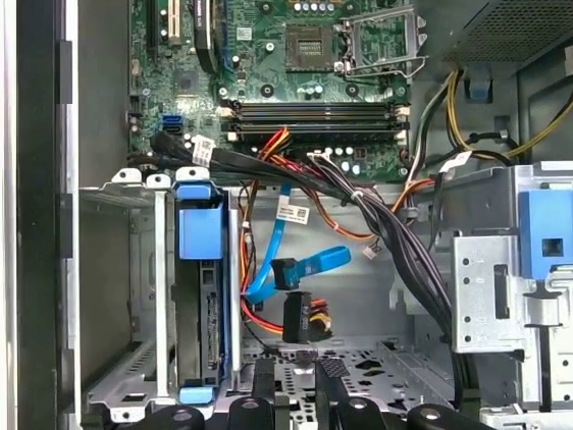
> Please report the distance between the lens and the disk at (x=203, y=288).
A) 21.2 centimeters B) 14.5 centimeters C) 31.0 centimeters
A
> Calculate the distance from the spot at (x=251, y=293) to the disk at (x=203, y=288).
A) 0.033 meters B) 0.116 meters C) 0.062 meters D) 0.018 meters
C
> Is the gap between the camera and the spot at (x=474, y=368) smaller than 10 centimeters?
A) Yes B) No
B
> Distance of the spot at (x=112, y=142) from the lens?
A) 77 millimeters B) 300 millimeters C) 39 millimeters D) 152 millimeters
B
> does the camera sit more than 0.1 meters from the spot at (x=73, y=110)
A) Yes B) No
A
